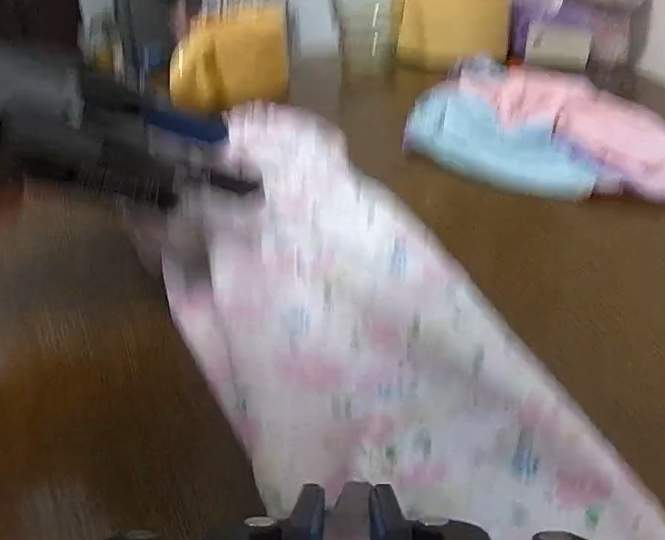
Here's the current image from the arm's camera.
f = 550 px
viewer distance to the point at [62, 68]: 25 cm
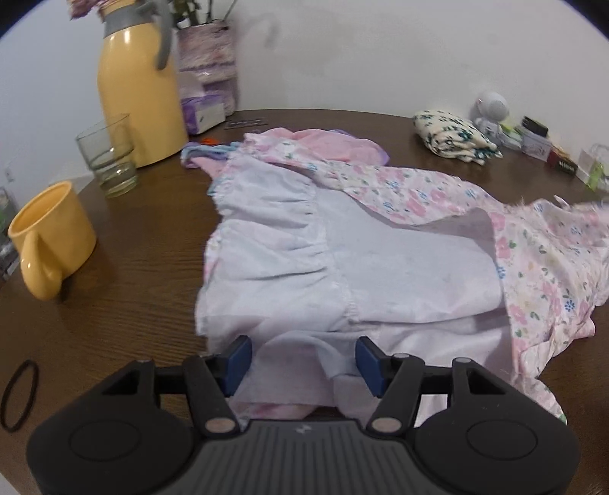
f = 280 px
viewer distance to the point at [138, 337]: 19 cm
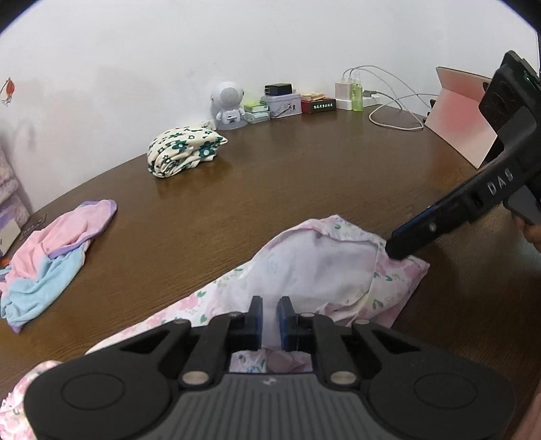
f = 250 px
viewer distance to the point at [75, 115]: 43 cm
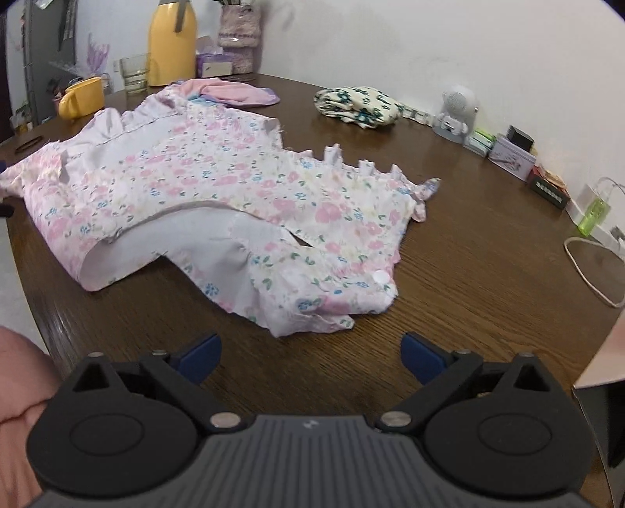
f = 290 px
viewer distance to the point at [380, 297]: 20 cm
